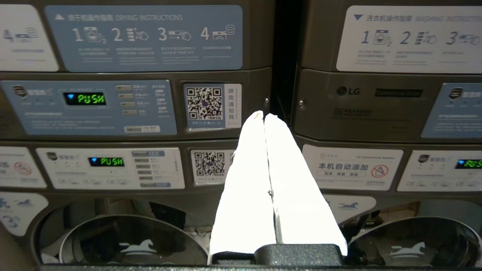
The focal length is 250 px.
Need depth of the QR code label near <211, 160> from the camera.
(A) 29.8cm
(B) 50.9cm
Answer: (B) 50.9cm
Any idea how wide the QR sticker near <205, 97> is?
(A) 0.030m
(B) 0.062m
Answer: (B) 0.062m
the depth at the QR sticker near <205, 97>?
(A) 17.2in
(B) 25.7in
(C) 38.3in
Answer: (A) 17.2in
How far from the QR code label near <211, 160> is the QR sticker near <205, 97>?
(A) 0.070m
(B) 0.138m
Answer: (B) 0.138m
